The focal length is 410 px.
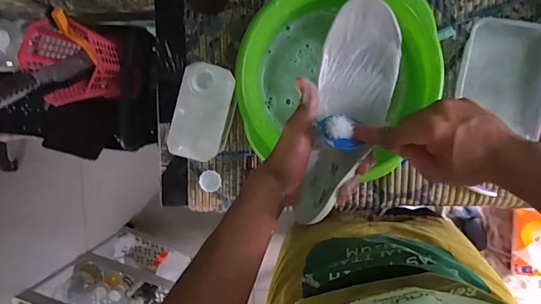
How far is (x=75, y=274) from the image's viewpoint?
3.770 feet

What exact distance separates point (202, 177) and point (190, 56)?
20.1 cm

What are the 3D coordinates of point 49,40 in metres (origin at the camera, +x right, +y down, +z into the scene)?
(-0.315, -0.158, 0.585)

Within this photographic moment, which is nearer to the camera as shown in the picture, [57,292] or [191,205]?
[191,205]

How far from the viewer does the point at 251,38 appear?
548 mm

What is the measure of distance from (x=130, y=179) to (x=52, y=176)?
1.229 ft

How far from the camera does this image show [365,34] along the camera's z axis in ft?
1.474

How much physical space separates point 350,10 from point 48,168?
169.6 centimetres

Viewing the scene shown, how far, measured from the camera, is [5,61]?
0.591m

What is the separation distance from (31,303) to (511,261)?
1.419 metres

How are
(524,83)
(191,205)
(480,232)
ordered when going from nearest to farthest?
(524,83), (191,205), (480,232)

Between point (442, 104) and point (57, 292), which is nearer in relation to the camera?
point (442, 104)

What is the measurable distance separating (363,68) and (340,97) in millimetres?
41

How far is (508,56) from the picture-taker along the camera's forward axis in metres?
0.605

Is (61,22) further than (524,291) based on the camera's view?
No

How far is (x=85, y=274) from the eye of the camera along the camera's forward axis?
1162mm

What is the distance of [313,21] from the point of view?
0.624m

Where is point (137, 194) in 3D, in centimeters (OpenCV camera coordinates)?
(-57.3, 18.4, 177.0)

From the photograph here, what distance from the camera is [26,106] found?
71.0 centimetres

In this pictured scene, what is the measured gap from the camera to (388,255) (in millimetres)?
501

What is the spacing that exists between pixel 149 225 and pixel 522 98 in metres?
1.306

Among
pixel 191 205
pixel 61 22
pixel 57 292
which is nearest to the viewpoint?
pixel 61 22

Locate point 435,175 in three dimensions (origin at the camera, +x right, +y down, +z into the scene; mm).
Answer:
(168, 24, 418)
